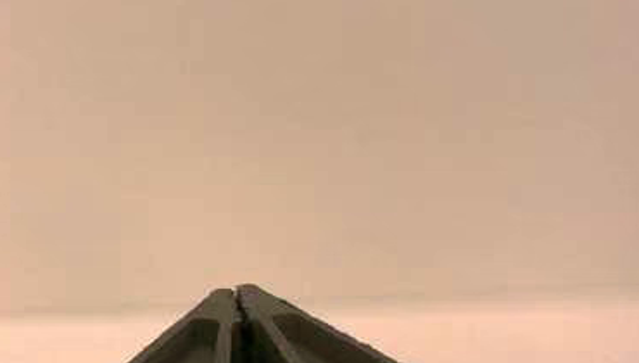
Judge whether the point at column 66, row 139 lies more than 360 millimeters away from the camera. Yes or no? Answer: yes
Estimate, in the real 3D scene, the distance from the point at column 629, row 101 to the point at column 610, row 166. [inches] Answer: 2.0 inches
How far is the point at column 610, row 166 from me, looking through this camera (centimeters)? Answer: 59.6 centimeters
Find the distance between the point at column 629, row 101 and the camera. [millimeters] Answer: 573 millimeters
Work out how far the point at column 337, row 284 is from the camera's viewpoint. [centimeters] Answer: 61.4 centimeters
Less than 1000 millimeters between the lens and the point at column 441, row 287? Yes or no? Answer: yes
